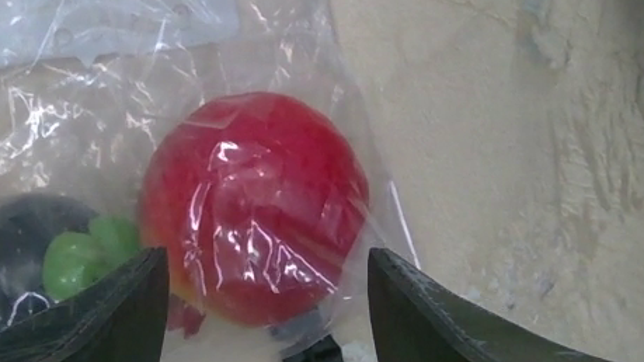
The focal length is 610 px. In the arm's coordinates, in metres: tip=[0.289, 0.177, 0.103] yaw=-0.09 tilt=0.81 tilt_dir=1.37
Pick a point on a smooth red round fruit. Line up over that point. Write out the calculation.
Smooth red round fruit: at (256, 188)
Going straight down, the gripper lands at: (257, 238)
Gap right in the picture ~ 0.000 m
Gap up in the picture ~ 0.014 m
Picture right, in the arm's axes = (cos(yaw), sin(yaw)) = (cos(-0.09), sin(-0.09)) = (0.996, -0.090)
Picture up, in the arm's axes = (-sin(yaw), cos(yaw)) = (0.090, 0.996)
Move = gap right * picture right + gap up * picture up = 0.000 * (0.996, -0.090) + 0.014 * (0.090, 0.996) = (0.001, 0.014) m
Target = tip + move = (0.289, 0.177) + (0.001, 0.014) = (0.290, 0.191) m
Distance to move = sqrt(0.001**2 + 0.014**2) = 0.014 m
Lined up before the move (within 0.02 m)? 0.014 < 0.02, so yes
